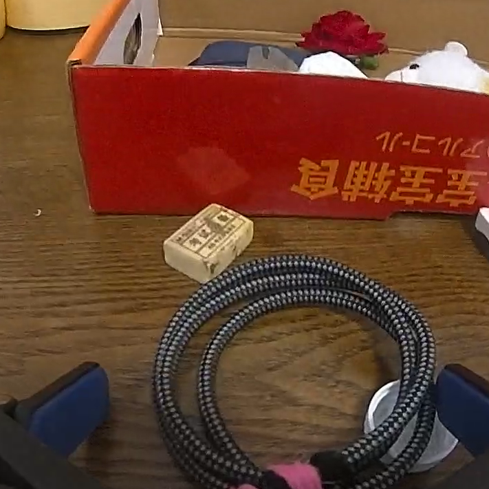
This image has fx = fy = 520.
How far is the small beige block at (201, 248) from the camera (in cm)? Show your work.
Physical size ≈ 3.4 cm
Opposite edges: (177, 270), (241, 214)
Apparent size = √((241 - 177)² + (270 - 214)²) = 85 px
Depth = focal length × physical size / apparent size = 520 × 3.4 / 85 = 20.8 cm
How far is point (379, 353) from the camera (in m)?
0.176
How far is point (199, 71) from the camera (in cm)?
16.9
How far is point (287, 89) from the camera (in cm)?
17.6
